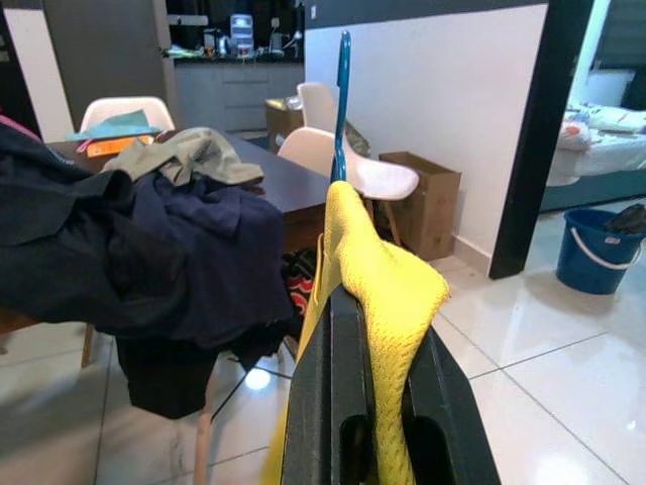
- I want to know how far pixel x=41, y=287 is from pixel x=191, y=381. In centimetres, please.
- 40.3 cm
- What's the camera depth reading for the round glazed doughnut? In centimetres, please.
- Round glazed doughnut not visible
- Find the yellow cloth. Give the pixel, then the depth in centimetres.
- x=380, y=283, 8.3 cm
